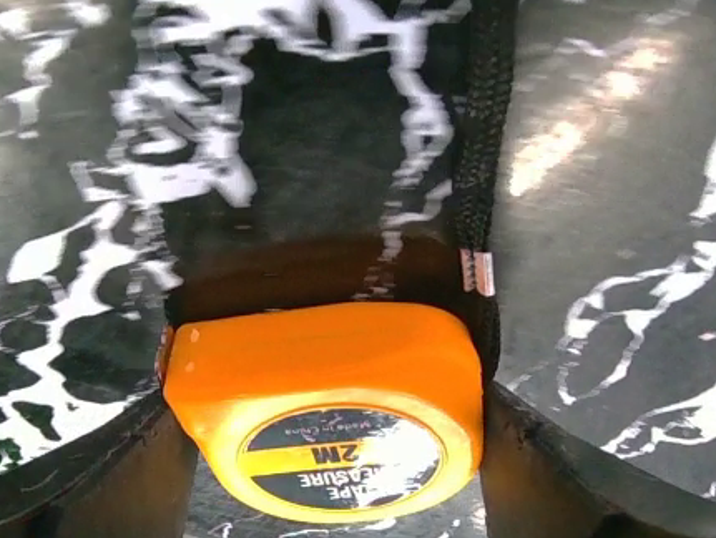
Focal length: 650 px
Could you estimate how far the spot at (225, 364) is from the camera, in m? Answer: Around 0.119 m.
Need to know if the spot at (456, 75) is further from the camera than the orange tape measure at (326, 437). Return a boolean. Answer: False
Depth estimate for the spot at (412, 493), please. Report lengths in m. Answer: Around 0.139 m.
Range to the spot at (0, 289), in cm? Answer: Around 12.4 cm.
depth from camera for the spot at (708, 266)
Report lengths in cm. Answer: Around 12.6 cm.
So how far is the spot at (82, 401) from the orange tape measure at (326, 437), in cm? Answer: Around 6.3 cm.
